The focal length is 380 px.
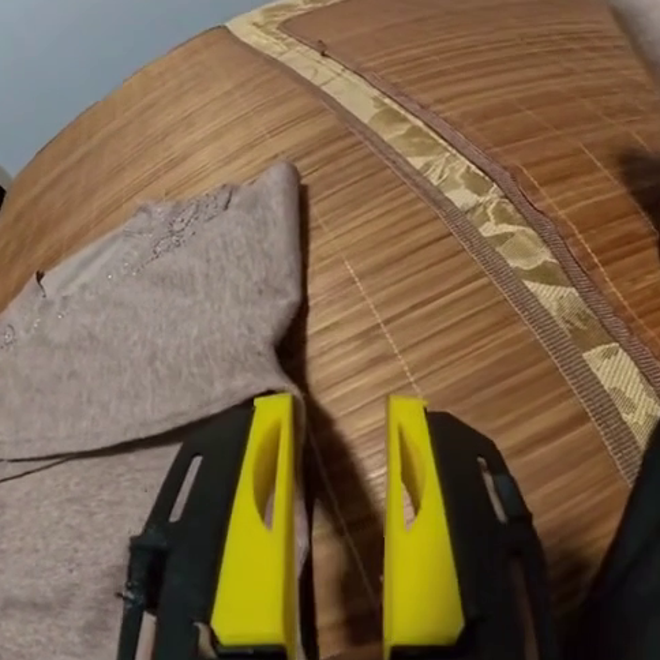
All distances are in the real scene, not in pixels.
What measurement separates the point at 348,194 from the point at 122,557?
0.33 metres

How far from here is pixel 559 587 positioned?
0.13 meters

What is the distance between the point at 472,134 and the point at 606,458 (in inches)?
11.37

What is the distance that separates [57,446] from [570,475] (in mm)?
397

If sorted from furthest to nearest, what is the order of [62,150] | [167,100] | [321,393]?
[62,150]
[167,100]
[321,393]

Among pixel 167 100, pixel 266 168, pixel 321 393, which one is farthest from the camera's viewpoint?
pixel 167 100

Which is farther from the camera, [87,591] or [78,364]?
[78,364]

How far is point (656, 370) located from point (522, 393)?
8.8 cm

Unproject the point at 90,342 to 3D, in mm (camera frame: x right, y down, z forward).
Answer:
(-233, 2, 335)

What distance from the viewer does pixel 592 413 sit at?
17.0 cm

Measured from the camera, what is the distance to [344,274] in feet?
0.89

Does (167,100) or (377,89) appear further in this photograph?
(167,100)

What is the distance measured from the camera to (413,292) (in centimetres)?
24.6

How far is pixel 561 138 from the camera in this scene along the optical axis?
0.29 m

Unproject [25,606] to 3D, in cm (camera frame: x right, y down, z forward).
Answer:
(-28.5, 22.6, 21.5)

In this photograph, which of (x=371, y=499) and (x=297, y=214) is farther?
(x=297, y=214)

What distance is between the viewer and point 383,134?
357 millimetres

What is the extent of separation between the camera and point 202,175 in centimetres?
43.2

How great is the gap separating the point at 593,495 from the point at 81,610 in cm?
35.5

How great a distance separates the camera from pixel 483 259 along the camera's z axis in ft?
0.80

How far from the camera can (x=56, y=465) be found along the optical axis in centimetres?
28.0

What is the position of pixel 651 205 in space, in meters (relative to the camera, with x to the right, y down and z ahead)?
(0.241, -0.111, 0.230)

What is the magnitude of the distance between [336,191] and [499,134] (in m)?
0.15
